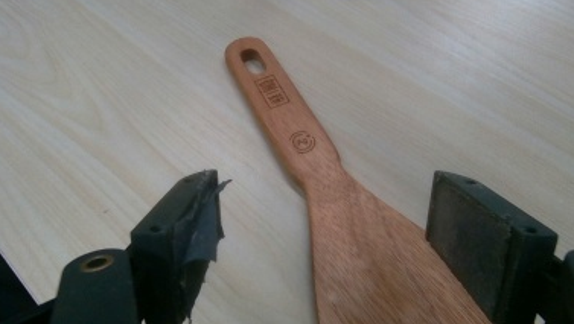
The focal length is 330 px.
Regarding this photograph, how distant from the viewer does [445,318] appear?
0.380 feet

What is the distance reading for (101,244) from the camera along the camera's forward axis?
137 millimetres

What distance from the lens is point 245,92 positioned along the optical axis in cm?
17.0

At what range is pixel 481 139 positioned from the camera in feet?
0.527

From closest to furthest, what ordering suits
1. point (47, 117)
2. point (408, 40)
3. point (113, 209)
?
point (113, 209)
point (47, 117)
point (408, 40)

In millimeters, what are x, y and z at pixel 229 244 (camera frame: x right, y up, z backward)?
(-24, -34, -136)

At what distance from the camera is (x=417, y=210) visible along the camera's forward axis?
0.143 metres

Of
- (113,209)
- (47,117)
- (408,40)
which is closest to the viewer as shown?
(113,209)

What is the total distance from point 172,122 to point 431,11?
171 millimetres

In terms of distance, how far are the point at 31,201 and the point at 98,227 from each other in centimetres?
3.5

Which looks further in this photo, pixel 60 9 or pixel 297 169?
pixel 60 9

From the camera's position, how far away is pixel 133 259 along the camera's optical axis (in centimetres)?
6.4

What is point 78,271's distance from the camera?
6.0cm

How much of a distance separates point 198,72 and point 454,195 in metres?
0.147

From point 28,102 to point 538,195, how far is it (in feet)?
0.834

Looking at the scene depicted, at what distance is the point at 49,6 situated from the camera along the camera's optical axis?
0.211 m

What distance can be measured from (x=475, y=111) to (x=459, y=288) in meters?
0.094

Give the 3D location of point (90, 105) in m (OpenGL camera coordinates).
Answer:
(-0.102, 0.029, -0.173)

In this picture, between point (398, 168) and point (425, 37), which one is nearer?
point (398, 168)

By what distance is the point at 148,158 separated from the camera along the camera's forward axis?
15.7 cm

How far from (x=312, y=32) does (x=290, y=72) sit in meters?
0.034

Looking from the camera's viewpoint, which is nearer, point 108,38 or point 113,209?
point 113,209

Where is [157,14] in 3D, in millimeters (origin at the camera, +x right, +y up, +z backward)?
(-80, 92, -207)
